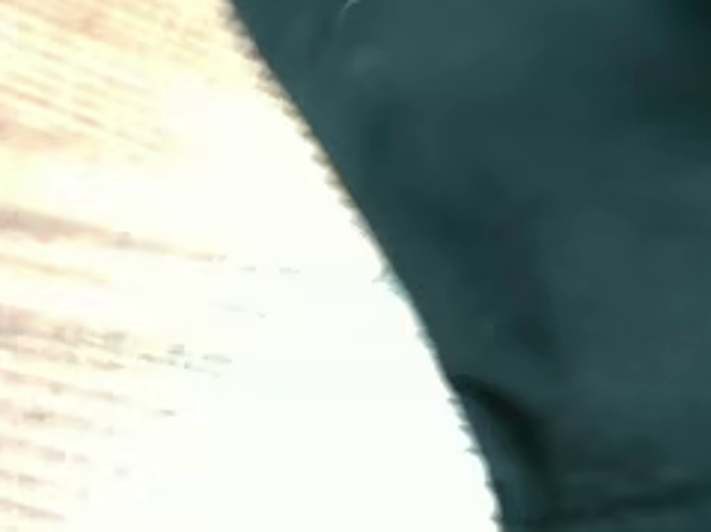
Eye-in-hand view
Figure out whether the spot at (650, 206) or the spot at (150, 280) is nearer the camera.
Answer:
The spot at (650, 206) is closest.
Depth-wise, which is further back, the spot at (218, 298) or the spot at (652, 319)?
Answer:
I think the spot at (218, 298).
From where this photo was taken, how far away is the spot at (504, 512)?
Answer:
The depth is 195 mm.
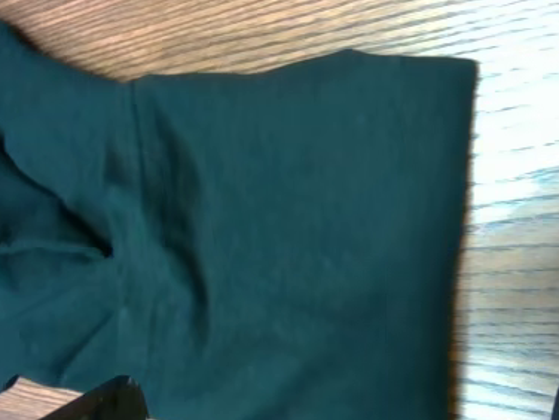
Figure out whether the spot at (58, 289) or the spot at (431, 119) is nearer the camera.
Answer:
The spot at (431, 119) is closest.
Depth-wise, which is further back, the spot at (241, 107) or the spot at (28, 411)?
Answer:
I think the spot at (28, 411).
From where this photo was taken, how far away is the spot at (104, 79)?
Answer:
The depth is 296 mm.
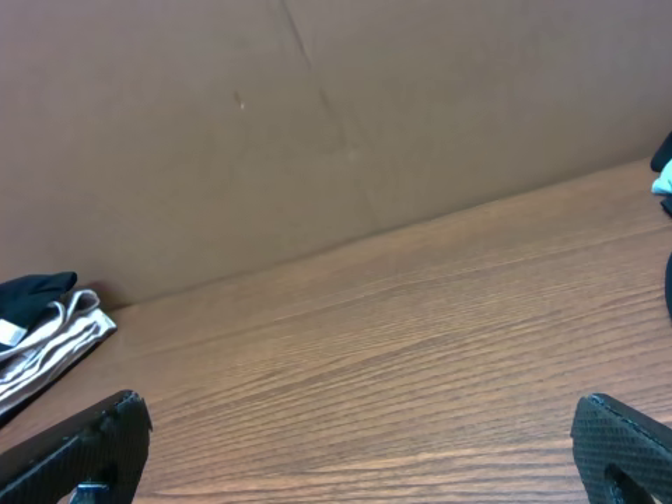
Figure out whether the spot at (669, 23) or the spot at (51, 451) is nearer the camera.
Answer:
The spot at (51, 451) is closest.
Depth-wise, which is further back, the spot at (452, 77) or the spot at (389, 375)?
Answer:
I think the spot at (452, 77).
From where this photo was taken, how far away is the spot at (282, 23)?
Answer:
The depth is 512 mm.
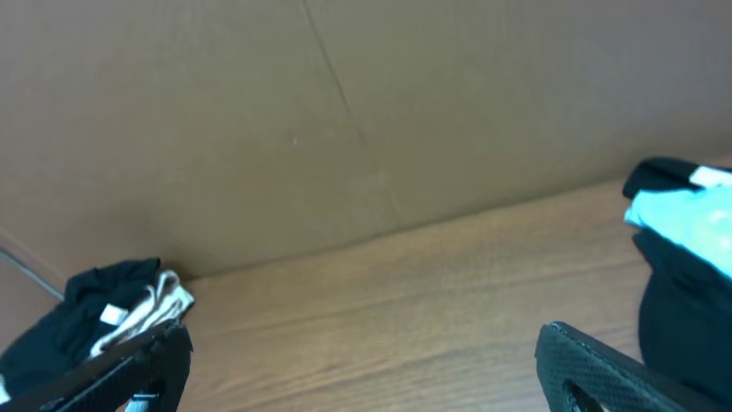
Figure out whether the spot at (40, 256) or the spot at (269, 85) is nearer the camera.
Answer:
The spot at (269, 85) is closest.
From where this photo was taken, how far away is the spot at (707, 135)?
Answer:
The depth is 526 mm.
